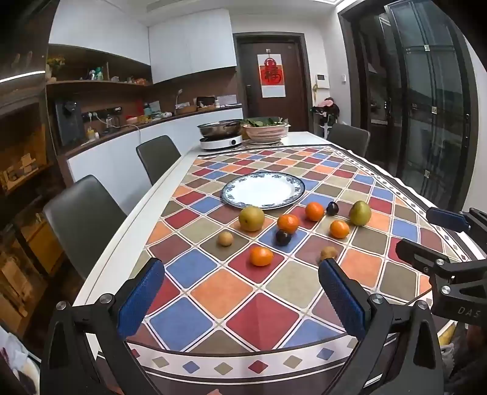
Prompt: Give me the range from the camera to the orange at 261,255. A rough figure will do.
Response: approx. 27 cm

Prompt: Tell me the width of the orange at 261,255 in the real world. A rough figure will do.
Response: approx. 3 cm

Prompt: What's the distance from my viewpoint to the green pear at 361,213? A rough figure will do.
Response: approx. 30 cm

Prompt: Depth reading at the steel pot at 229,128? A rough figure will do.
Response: approx. 93 cm

